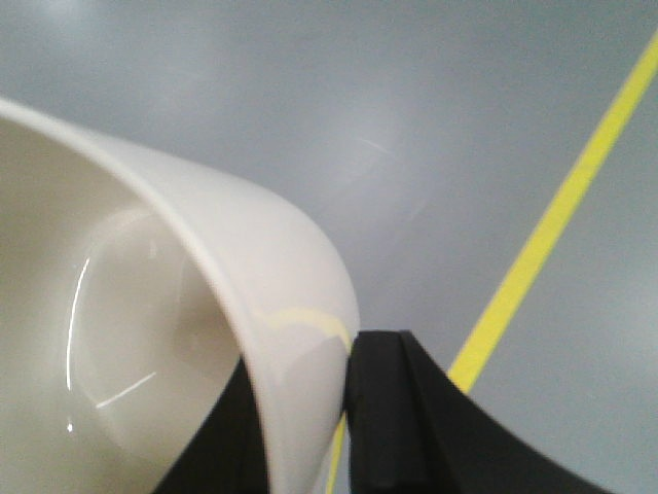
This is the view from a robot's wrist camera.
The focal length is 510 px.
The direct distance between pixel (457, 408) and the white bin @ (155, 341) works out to 4.7 inches.
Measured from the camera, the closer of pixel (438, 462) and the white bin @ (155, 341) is pixel (438, 462).
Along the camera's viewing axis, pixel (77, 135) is 3.7 inches out.
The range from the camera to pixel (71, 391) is 6.8 inches.
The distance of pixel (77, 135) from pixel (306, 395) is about 2.5 inches.
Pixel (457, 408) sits 3.3 inches from the camera.
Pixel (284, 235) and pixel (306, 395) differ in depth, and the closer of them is pixel (306, 395).
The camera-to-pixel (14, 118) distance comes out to 4.4 inches.
